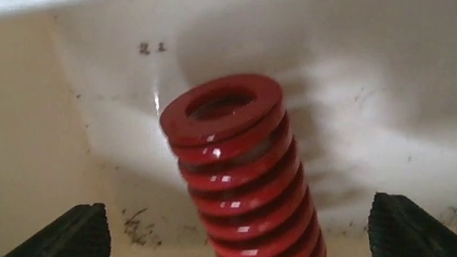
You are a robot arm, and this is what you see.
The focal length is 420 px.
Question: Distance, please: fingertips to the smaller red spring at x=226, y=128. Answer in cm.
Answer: 2.2 cm.

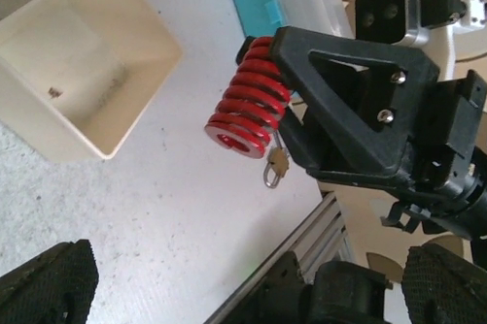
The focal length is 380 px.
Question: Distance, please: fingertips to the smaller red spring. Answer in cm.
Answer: 9.1 cm.

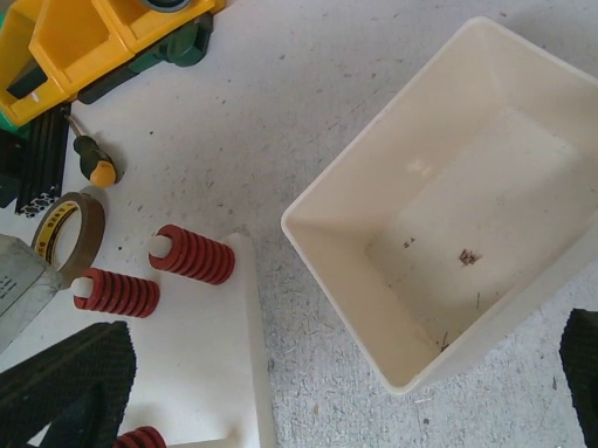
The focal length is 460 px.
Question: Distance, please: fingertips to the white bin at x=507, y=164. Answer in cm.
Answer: 19.4 cm.

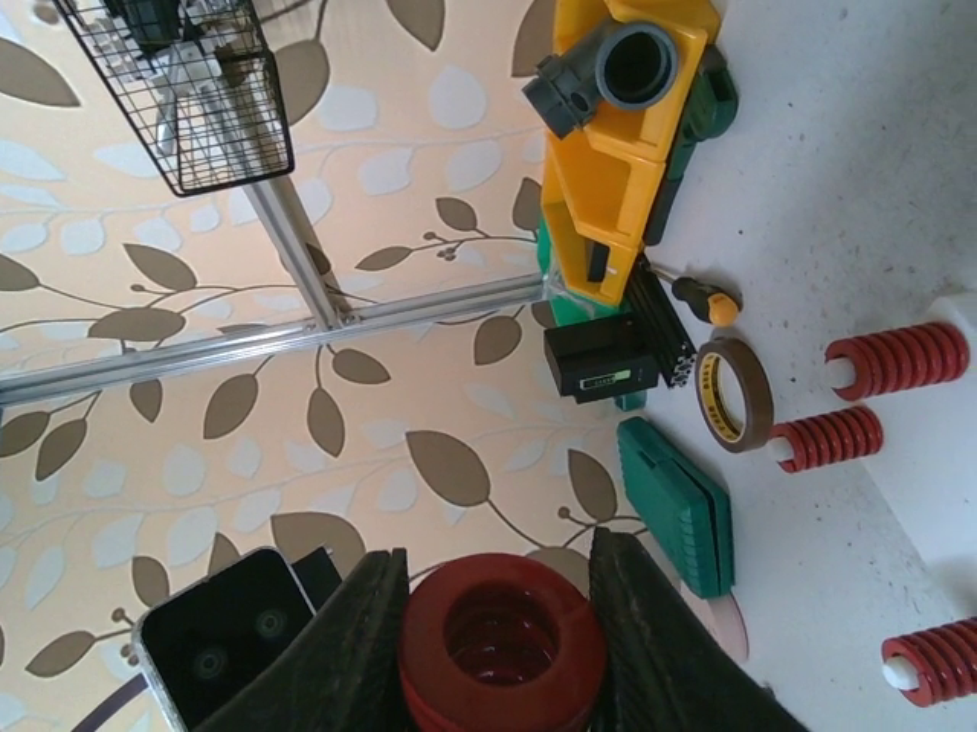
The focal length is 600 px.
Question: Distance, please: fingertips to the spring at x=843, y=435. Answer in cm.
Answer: 30.9 cm.

